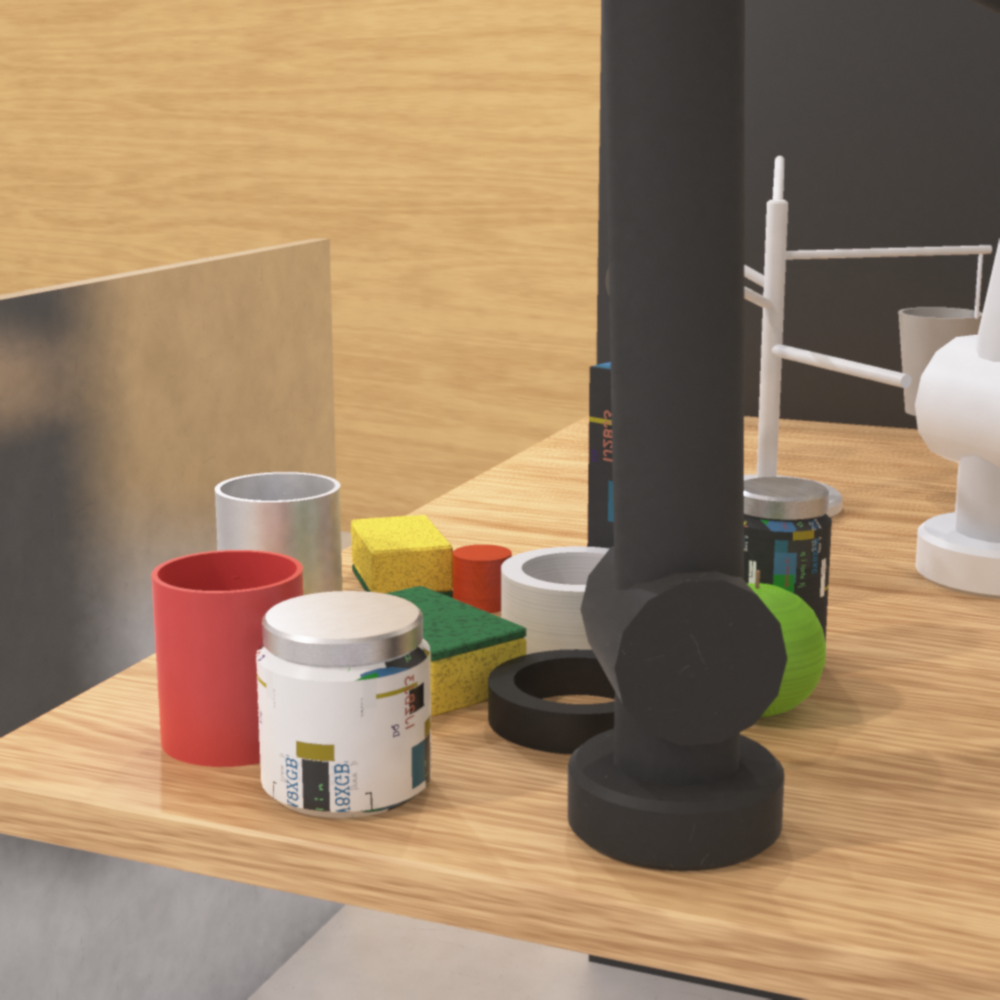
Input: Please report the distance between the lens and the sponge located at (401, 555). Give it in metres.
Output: 1.158
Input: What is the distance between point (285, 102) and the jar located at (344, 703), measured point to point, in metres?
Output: 3.205
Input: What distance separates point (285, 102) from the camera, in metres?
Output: 3.818
